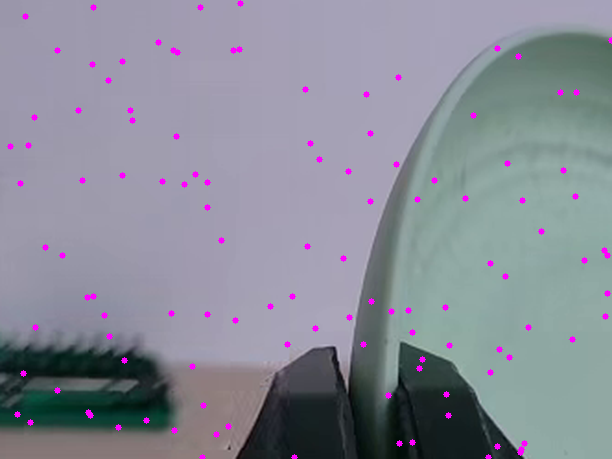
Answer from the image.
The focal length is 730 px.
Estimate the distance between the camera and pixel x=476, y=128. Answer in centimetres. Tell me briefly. 14.4 centimetres, roughly.
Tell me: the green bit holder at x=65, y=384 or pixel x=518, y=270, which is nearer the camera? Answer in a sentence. The nearer one is pixel x=518, y=270.
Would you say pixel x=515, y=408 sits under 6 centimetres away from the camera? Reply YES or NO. NO
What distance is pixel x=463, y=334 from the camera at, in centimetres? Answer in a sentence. The camera is 13.0 centimetres from pixel x=463, y=334.
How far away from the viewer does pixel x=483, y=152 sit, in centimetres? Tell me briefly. Close to 14.5 centimetres.
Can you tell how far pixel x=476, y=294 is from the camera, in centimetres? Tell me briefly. Roughly 13.5 centimetres.
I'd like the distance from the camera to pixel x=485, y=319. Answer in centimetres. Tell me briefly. About 13.4 centimetres from the camera.
